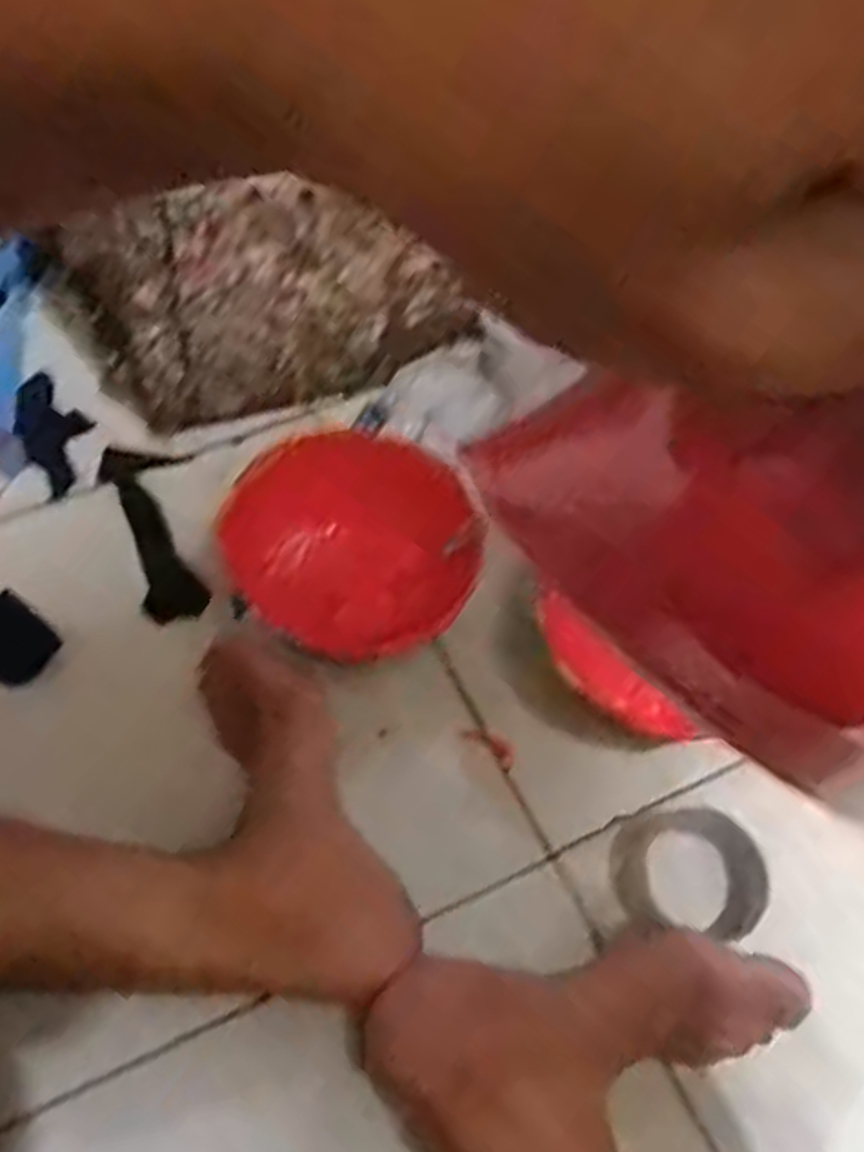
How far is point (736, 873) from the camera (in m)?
0.660
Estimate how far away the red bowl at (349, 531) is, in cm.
77.5
